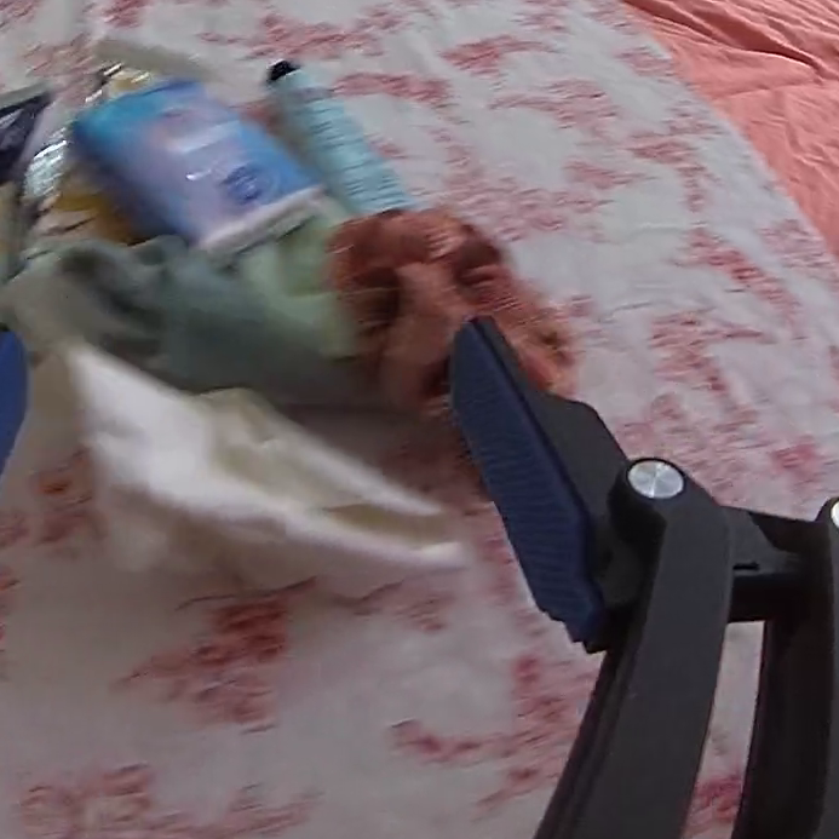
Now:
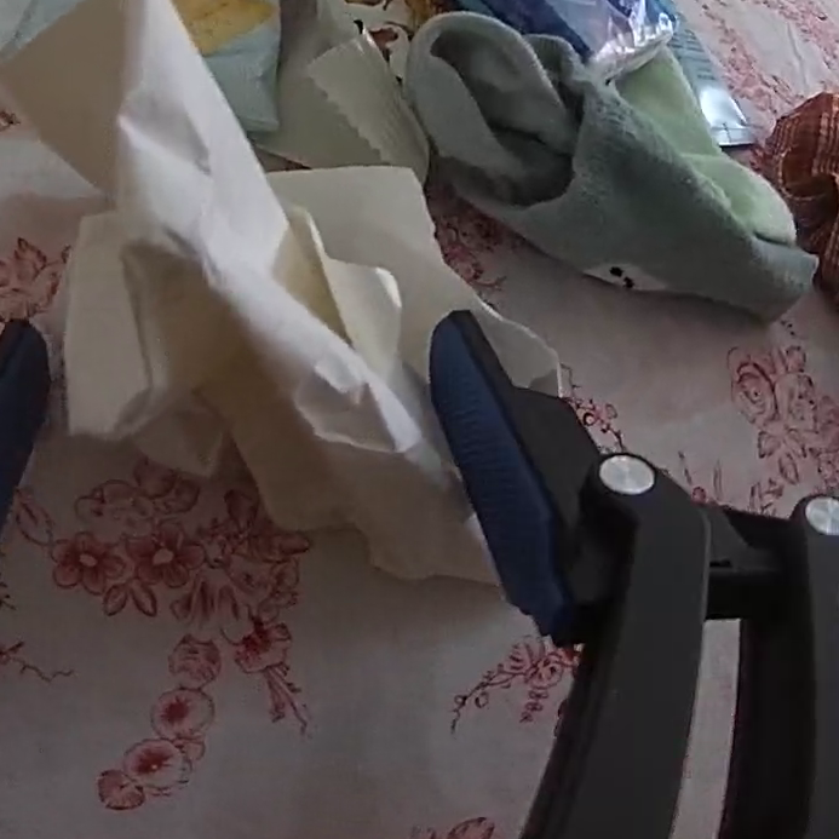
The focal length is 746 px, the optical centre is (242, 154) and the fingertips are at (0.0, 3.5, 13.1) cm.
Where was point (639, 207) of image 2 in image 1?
[218, 351]
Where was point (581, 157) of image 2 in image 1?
[169, 326]
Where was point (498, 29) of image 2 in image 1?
[101, 250]
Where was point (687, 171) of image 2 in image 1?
[251, 323]
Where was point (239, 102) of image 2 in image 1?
out of view
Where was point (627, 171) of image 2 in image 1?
[198, 330]
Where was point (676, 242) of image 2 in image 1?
[258, 370]
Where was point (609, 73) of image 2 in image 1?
[216, 254]
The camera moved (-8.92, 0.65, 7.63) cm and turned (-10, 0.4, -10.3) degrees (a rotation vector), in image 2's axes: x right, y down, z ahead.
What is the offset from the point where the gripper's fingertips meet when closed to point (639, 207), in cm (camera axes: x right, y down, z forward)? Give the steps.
Match in image 1: (218, 351)
Lens distortion: too large to triangulate
Depth by eye ≈ 12.9 cm
Right of the camera ≈ 7.7 cm
Down from the camera ≈ 1.0 cm
Offset = (right, down, depth) − fingertips = (7.7, 1.0, 12.9) − (0.0, 3.5, 13.1) = (7.7, -2.5, -0.2) cm
Would closing now pinch that exact spot? no
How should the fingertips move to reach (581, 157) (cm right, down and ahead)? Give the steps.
Match in image 1: (169, 326)
Lens distortion: large, but it mostly cancels out here
Without the rotation = (169, 326) rotated by (10, -0.4, 10.3) degrees = (148, 178)
Parallax in x = 148 − 581 = -433 px
Pixels from centre = 148 − 242 = -94 px
Depth = (focal length × move right − pixels from centre × move ahead) / parallax = (746 × (-8.92) − (-94) × 7.63) / (-433) = (-6654.32 − (-717.22)) / (-433) = -5937.1 / (-433) = 13.7 cm
Right of the camera ≈ 6.7 cm
Down from the camera ≈ 0.1 cm
Offset = (right, down, depth) − fingertips = (6.7, 0.1, 13.7) − (0.0, 3.5, 13.1) = (6.7, -3.4, 0.6) cm
Would closing now pinch that exact spot? no
